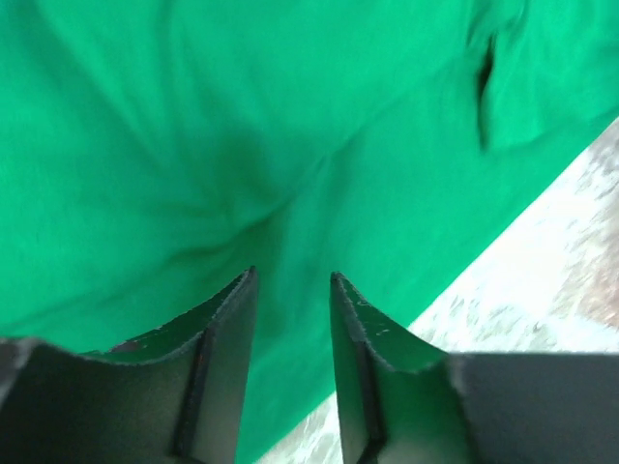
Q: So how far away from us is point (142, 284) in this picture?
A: Approx. 14.9 centimeters.
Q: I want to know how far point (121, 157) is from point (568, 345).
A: Approx. 39.0 centimeters.
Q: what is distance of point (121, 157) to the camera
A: Approx. 13.6 centimeters.
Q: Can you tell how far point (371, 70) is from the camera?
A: Approx. 17.4 centimeters.
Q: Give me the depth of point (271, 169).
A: Approx. 16.5 centimeters.
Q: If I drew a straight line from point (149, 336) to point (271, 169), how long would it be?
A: Approx. 9.9 centimeters.
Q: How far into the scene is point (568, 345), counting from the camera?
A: Approx. 34.2 centimeters.
